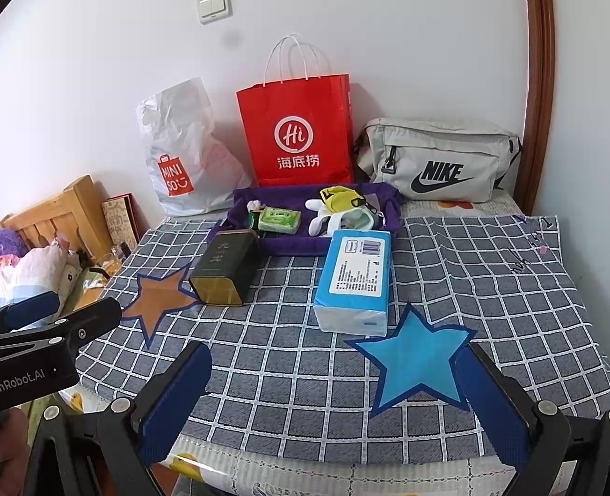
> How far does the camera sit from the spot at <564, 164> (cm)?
45.0 centimetres
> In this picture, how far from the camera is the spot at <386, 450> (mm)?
230 millimetres
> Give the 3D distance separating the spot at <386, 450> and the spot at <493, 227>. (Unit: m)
0.470 metres
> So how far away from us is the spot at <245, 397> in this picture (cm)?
31.1 centimetres
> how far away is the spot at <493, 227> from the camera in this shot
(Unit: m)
0.492 metres
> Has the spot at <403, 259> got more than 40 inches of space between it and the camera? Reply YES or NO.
NO
